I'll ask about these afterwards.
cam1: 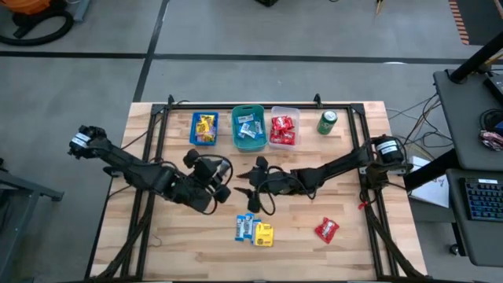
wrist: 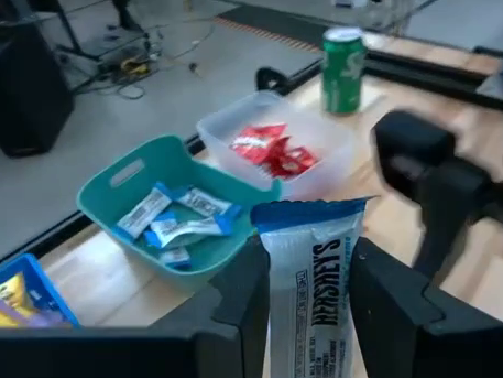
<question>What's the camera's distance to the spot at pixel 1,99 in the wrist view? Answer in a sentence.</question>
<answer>The depth at the spot at pixel 1,99 in the wrist view is 1.953 m.</answer>
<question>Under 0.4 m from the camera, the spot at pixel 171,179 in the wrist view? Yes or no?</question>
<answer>No.</answer>
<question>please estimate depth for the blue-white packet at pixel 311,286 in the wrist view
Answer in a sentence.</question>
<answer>The blue-white packet at pixel 311,286 in the wrist view appears at a camera distance of 0.094 m.</answer>
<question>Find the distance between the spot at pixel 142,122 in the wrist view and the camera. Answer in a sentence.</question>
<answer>The z-distance from the camera to the spot at pixel 142,122 in the wrist view is 2.377 m.</answer>
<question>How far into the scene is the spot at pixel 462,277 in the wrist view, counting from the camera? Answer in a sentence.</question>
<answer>The estimated depth of the spot at pixel 462,277 in the wrist view from the camera is 0.341 m.</answer>
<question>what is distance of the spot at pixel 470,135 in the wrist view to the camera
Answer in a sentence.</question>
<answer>Measured from the camera, the spot at pixel 470,135 in the wrist view is 0.496 m away.</answer>
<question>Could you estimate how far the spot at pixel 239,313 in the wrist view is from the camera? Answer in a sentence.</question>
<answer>The estimated depth of the spot at pixel 239,313 in the wrist view from the camera is 0.063 m.</answer>
